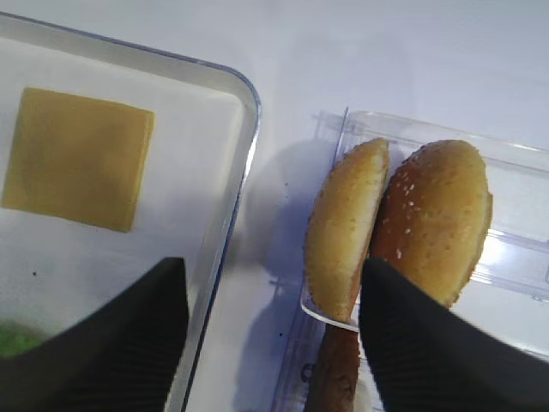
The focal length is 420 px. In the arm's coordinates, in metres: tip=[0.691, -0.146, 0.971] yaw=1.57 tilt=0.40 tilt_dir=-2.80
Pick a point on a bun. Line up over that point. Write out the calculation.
Bun: pixel (346, 206)
Spot straight below the gripper: (297, 246)
Gap right in the picture ≈ 0.022 m
Gap up in the picture ≈ 0.020 m
Picture right, in the arm's axes = (cos(yaw), sin(yaw)) = (cos(1.57), sin(1.57)) = (0.001, 1.000)
Picture up, in the arm's axes = (-sin(yaw), cos(yaw)) = (-1.000, 0.001)
Move = gap right × picture right + gap up × picture up = 0.022 × (0.001, 1.000) + 0.020 × (-1.000, 0.001) = (-0.020, 0.022) m
Target = tip + move = (0.691, -0.146) + (-0.020, 0.022) = (0.671, -0.124) m
Length of the move = √((-0.020)² + 0.022²) = 0.030 m
Lined up before the move (within 0.02 m)? 0.030 ≥ 0.02, so no
